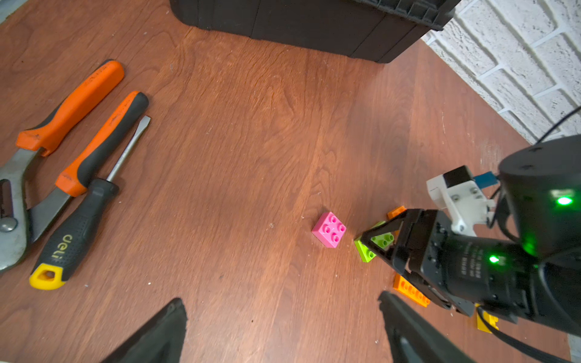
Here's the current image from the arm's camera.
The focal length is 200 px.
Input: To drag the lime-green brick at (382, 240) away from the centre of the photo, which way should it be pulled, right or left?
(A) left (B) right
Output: B
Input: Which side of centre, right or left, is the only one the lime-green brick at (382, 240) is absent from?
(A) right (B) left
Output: B
